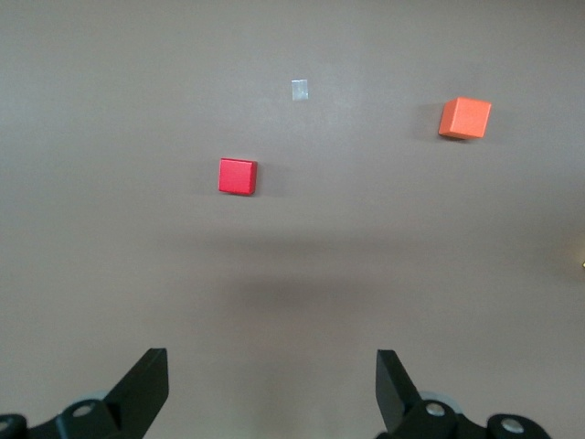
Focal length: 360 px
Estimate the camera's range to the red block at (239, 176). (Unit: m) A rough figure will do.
0.52 m
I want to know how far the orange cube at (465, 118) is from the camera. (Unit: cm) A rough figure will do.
49 cm
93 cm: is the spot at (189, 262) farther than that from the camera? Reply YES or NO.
NO
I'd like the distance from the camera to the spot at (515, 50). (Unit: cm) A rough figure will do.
52 cm
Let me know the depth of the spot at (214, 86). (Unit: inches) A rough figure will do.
21 in
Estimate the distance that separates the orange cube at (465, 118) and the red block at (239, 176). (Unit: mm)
332 mm
